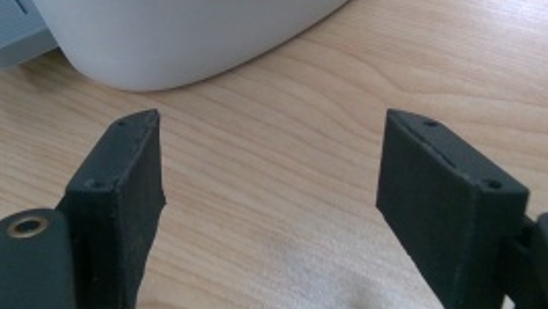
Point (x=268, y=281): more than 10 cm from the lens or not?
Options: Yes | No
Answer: Yes
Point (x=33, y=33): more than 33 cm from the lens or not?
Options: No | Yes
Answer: No
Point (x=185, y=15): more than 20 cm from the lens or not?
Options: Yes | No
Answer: No
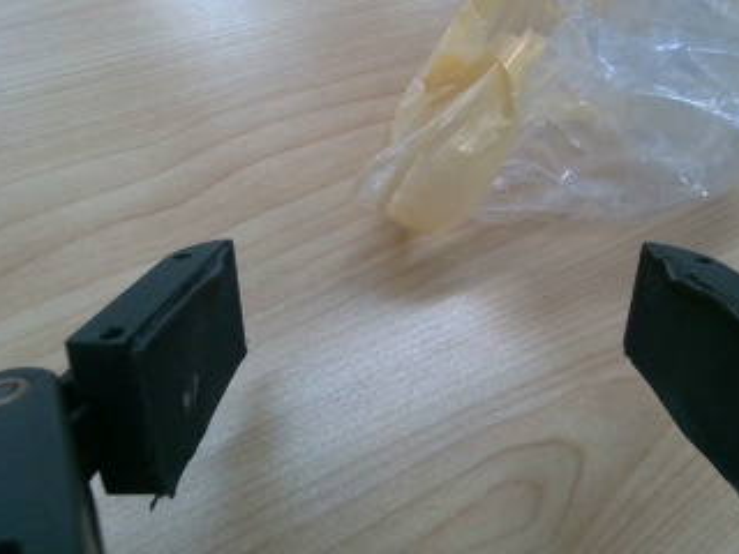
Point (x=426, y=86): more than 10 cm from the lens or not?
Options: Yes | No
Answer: Yes
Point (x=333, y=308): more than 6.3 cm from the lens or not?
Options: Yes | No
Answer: Yes
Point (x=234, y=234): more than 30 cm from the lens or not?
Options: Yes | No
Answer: No
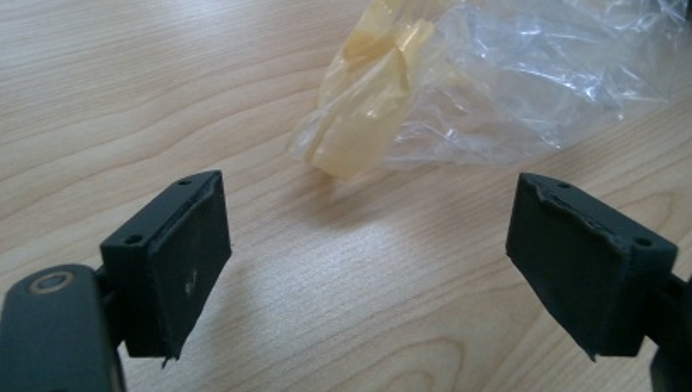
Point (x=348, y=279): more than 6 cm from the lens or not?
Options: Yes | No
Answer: Yes
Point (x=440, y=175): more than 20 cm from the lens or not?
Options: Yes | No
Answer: No
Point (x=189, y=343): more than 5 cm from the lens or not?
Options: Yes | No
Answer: Yes
